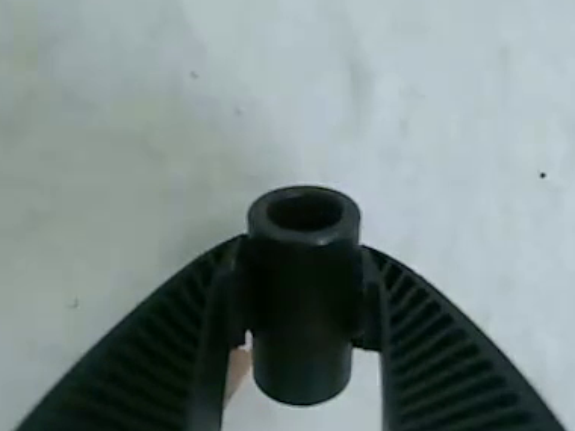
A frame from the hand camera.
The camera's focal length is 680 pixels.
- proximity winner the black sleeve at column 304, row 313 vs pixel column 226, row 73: the black sleeve at column 304, row 313
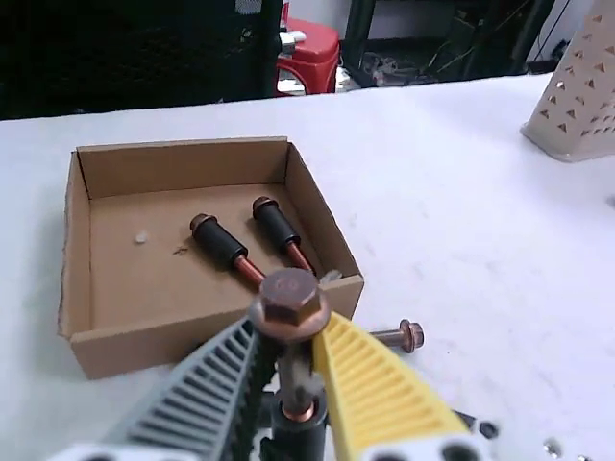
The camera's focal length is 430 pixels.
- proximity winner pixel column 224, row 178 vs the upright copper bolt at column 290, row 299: the upright copper bolt at column 290, row 299
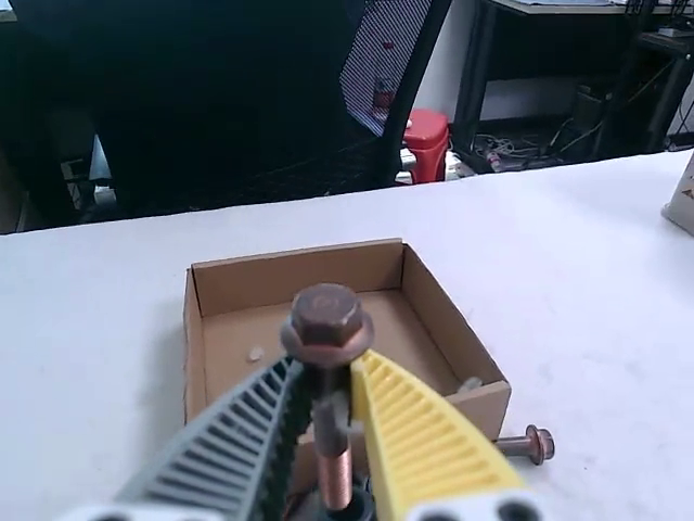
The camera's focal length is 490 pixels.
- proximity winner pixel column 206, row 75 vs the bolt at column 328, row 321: the bolt at column 328, row 321
